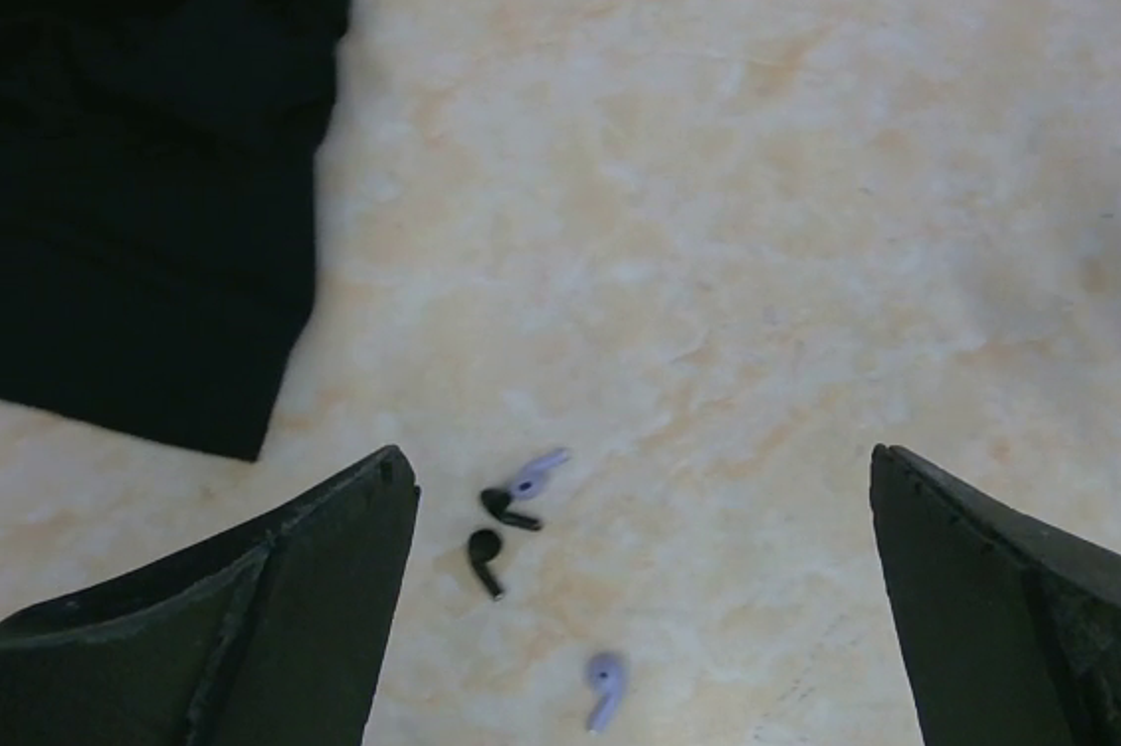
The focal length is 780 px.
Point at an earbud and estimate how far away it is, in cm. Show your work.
Position in the image: (605, 671)
Edges: (606, 653), (606, 725)
Span in pixels = 725 - 653 = 72 px
Physical span ≈ 3.1 cm
Distance = focal length * physical span / span in pixels = 780 * 3.1 / 72 = 33.6 cm
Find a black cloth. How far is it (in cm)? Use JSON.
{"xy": [175, 20], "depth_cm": 35.8}
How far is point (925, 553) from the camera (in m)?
0.120
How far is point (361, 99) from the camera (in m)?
0.428
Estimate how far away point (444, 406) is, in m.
0.383
